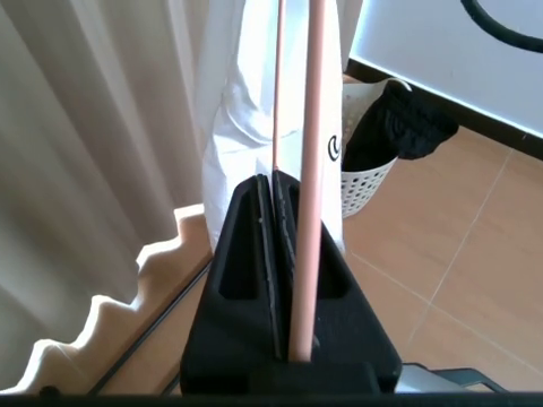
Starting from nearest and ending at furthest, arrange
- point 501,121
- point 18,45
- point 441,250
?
point 18,45
point 441,250
point 501,121

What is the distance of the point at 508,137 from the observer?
157.0 centimetres

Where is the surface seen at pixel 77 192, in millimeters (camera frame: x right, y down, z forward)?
(-435, -25, 798)

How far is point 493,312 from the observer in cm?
119.7

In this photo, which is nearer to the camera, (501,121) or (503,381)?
(503,381)

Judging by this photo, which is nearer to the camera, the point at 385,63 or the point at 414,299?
the point at 414,299

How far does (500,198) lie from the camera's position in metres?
1.443

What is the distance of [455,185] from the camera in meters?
1.469

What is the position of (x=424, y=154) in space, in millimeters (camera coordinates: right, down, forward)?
(459, -150, 1170)

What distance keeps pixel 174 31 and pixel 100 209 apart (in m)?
0.467

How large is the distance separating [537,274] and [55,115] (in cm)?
146.5

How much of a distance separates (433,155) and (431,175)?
0.108m

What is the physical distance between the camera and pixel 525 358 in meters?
1.124

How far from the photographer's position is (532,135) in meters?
1.510

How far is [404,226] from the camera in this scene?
1.362 m

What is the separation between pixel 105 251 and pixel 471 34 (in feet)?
4.768

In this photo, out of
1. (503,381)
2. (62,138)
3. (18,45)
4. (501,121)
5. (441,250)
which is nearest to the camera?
(18,45)

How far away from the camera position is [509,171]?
1.514m

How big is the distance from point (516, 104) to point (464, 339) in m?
0.919

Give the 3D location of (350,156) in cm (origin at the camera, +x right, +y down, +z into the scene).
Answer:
(26.0, -16.0, 128.9)

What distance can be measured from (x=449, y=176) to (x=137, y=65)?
121.1cm

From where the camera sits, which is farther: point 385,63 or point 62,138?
point 385,63

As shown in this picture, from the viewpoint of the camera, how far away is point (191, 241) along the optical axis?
131.7cm
